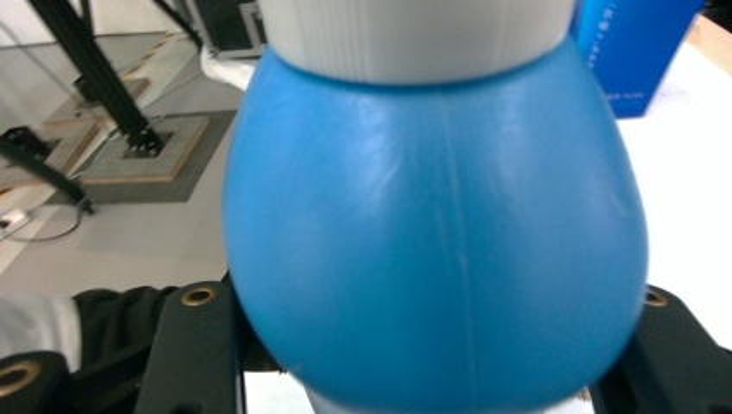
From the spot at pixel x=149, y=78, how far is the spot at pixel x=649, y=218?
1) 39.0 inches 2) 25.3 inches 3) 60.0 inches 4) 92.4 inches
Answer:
4
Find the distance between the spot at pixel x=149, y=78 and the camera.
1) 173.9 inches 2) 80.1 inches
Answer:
2
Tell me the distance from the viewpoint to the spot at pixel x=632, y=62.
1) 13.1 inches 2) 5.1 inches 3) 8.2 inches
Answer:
1
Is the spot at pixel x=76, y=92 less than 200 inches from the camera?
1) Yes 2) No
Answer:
1
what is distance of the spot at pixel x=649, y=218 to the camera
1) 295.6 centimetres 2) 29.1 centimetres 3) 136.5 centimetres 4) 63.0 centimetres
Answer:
2
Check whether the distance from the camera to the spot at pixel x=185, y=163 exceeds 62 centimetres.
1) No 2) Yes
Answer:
2
